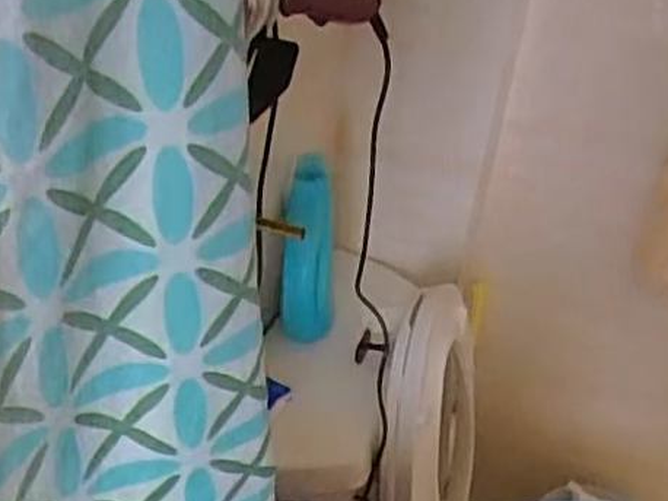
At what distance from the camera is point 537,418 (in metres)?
1.718

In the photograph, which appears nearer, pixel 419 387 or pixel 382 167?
pixel 419 387

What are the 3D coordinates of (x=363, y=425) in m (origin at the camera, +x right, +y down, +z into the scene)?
(0.036, 0.209, 1.040)

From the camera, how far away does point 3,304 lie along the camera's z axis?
0.267m

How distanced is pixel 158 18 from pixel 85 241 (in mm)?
77

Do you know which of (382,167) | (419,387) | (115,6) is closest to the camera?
(115,6)

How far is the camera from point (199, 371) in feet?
1.119

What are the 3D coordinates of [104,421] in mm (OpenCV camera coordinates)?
(-89, 66, 334)

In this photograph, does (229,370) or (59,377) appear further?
(229,370)

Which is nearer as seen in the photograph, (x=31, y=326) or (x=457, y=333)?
(x=31, y=326)

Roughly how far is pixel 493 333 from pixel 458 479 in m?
0.341

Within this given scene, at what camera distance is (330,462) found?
974 millimetres

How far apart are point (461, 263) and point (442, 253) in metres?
0.047

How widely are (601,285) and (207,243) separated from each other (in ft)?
4.585

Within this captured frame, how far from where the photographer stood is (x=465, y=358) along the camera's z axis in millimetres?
1191

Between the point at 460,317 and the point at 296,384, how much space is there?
0.236 metres

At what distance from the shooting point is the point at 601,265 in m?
1.565

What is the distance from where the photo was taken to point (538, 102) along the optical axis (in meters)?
1.481

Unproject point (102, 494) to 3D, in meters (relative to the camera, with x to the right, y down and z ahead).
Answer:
(-0.094, 0.099, 0.351)

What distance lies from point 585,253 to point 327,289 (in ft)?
1.951

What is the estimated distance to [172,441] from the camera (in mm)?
352

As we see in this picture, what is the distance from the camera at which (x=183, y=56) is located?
273 millimetres

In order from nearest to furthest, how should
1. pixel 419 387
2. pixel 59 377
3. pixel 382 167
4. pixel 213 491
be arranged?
1. pixel 59 377
2. pixel 213 491
3. pixel 419 387
4. pixel 382 167
